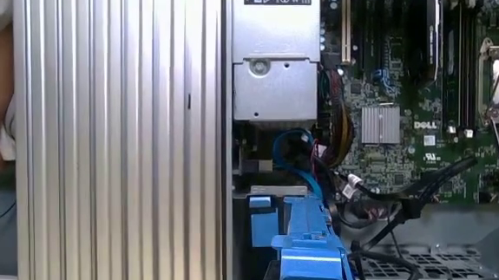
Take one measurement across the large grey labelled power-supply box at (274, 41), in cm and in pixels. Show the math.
Physical size: about 6.4 cm
Endpoints: (233, 41), (319, 41)
Size in the image = 319 - 233 = 86 px
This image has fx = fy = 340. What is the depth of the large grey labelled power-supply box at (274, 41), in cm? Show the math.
Distance = focal length * physical size / size in the image = 340 * 6.4 / 86 = 25.3 cm
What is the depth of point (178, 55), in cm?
42.3
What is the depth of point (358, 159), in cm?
40.1
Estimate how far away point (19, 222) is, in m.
0.428
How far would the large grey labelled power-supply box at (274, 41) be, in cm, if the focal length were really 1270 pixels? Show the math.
Distance = focal length * physical size / size in the image = 1270 * 6.4 / 86 = 94.5 cm
